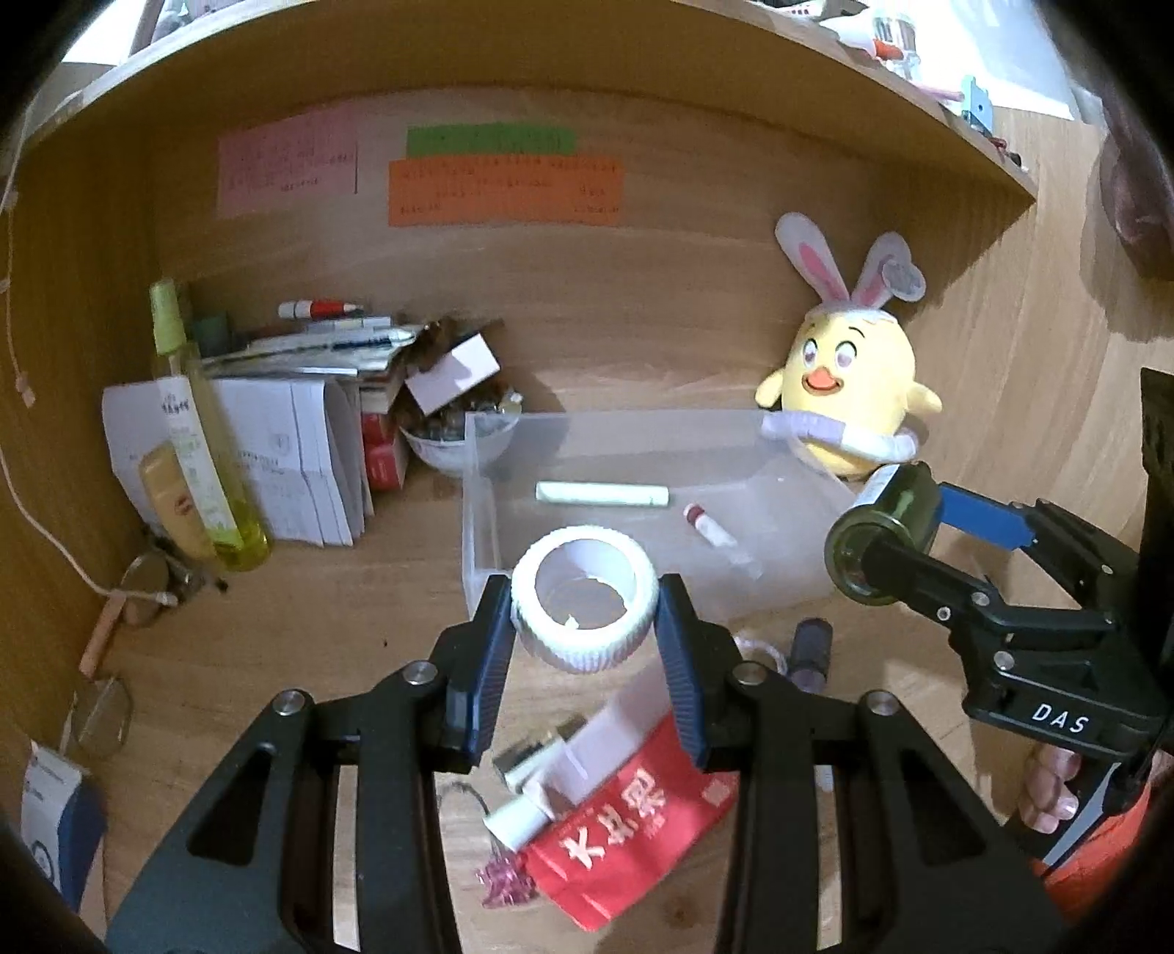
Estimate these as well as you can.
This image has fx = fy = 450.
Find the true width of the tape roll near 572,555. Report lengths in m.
About 0.036 m

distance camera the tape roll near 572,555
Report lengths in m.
About 0.124 m

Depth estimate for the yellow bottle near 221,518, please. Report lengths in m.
About 0.244 m

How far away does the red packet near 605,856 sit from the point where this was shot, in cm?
About 14.8 cm

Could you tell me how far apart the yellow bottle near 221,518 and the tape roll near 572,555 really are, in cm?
About 28.4 cm

